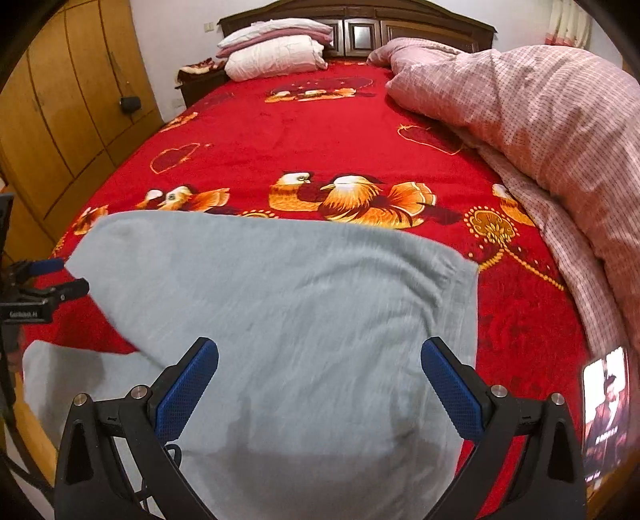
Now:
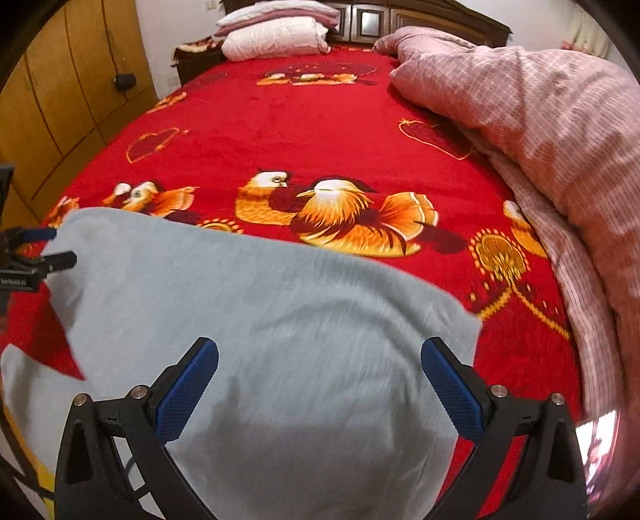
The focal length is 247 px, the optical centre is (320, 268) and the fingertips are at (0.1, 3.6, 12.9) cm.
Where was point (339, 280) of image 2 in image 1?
[362, 244]
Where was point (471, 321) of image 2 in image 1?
[470, 265]
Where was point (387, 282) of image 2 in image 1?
[400, 242]
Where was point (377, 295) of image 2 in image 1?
[394, 252]
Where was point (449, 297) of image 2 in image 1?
[451, 249]
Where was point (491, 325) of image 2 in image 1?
[488, 274]
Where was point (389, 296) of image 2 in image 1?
[403, 252]
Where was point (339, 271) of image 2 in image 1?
[362, 237]
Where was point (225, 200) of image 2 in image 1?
[258, 196]
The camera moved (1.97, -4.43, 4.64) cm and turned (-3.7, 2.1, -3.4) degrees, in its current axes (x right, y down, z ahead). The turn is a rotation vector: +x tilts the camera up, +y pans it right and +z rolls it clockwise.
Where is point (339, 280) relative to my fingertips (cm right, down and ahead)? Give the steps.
Same point in image 1: (362, 244)
Lens distortion: small
Without the rotation = (362, 244) rotated by (3.7, -2.1, 3.4) degrees = (355, 230)
Parallax in y = 230 - 280 = -50 px
Pixels from centre = 230 - 268 = -38 px
Depth = (focal length × move down - pixels from centre × move ahead) / parallax = (247 × (-4.43) - (-38) × 4.64) / (-50) = (-1094.21 - (-176.32)) / (-50) = -917.89 / (-50) = 18.4 cm
Right of the camera = (x - centre x) × depth / focal length = (339 - 320) × 18.4 / 247 = 1.4 cm
Down from the camera = (y - centre y) × depth / focal length = (280 - 268) × 18.4 / 247 = 0.9 cm
Offset = (right, down, depth) - fingertips = (1.4, 0.9, 18.4) - (0.1, 3.6, 12.9) = (1.3, -2.7, 5.5) cm
If I closed now, would that point be between the fingertips? no
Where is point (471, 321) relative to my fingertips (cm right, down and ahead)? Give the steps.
Same point in image 1: (470, 265)
Lens distortion: too large to triangulate
Estimated depth ≈ 14.7 cm
Right of the camera ≈ 10.6 cm
Down from the camera ≈ 3.8 cm
Offset = (right, down, depth) - fingertips = (10.6, 3.8, 14.7) - (0.1, 3.6, 12.9) = (10.5, 0.2, 1.8) cm
If I closed now, would that point be between the fingertips? no
